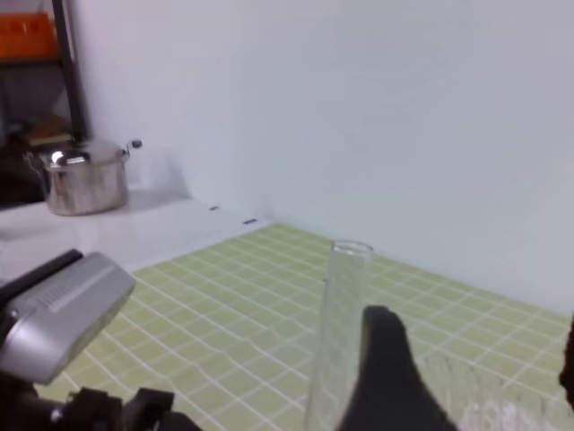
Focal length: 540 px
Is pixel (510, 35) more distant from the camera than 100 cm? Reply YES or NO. NO
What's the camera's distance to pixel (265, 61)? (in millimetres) approximately 1095 mm
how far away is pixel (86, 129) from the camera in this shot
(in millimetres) approximately 1861 mm
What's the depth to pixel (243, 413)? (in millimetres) approximately 580 mm
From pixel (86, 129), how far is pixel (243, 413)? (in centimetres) approximately 151.7 cm
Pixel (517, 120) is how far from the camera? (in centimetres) approximately 73.9 cm
